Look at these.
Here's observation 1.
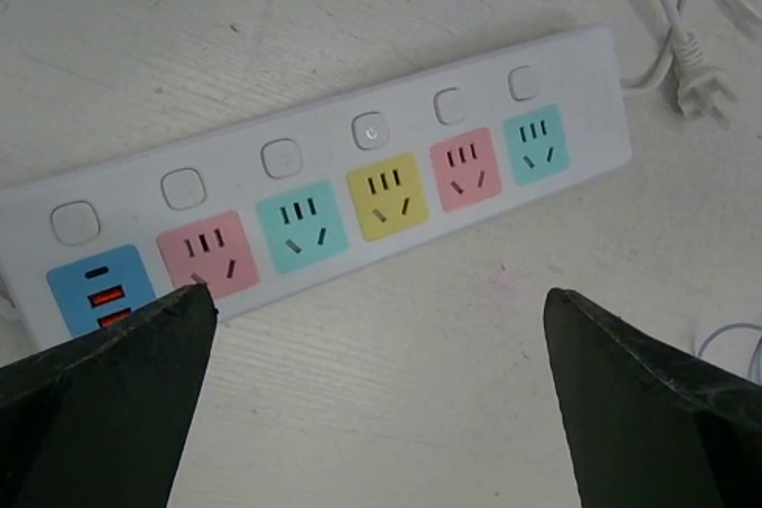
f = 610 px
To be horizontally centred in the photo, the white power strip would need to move right.
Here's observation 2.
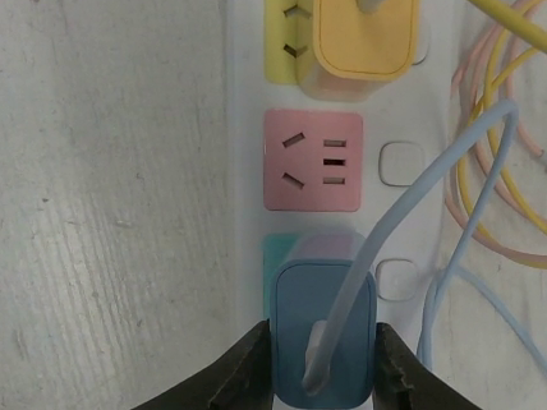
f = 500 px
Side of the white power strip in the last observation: right.
